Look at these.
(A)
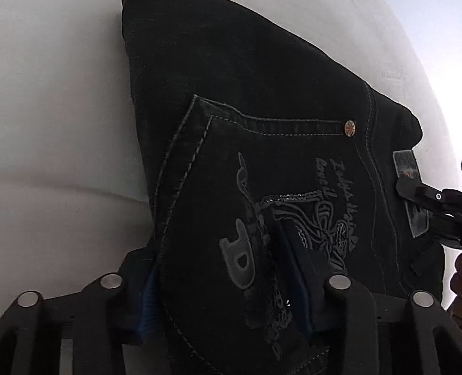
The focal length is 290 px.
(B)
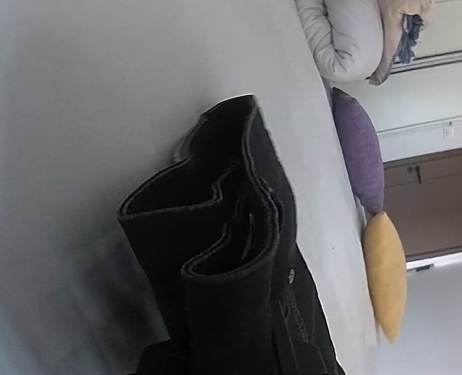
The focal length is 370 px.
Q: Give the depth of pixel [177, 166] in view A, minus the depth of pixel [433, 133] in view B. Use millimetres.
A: -3001
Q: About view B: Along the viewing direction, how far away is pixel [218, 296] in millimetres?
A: 83
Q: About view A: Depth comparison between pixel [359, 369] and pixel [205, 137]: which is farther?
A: pixel [205, 137]
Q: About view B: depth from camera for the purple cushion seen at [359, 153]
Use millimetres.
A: 1297
